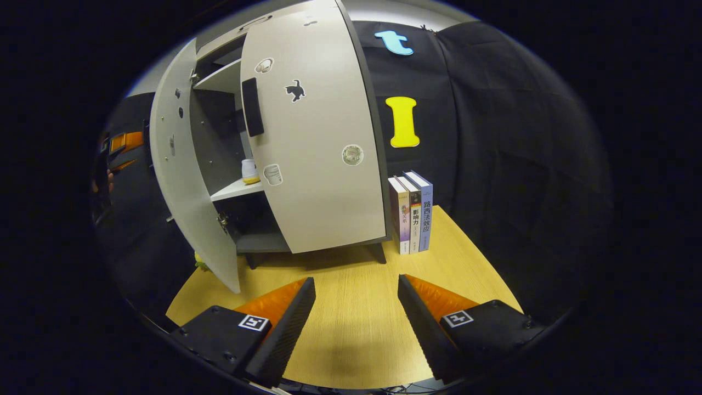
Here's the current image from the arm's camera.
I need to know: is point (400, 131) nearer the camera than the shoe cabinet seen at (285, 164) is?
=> No.
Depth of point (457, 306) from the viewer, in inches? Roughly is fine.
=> 3
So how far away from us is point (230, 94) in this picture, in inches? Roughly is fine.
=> 18
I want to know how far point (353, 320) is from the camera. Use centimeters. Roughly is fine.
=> 34
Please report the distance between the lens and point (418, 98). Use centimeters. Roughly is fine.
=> 67
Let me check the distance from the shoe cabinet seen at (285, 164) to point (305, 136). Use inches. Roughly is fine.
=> 3
